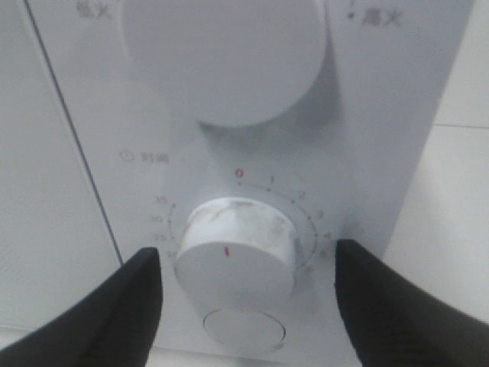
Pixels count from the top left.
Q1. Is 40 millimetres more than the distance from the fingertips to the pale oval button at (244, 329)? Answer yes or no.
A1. no

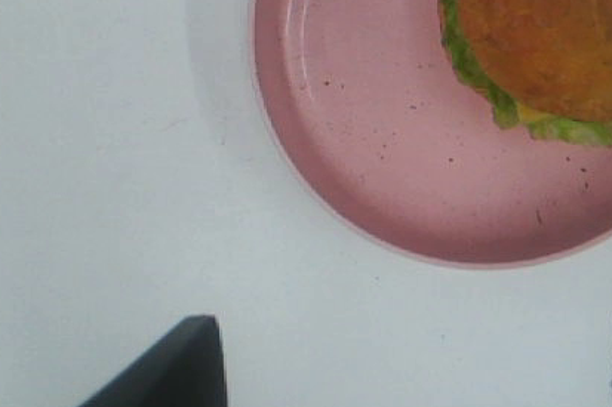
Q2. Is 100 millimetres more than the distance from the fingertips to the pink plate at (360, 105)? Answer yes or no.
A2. no

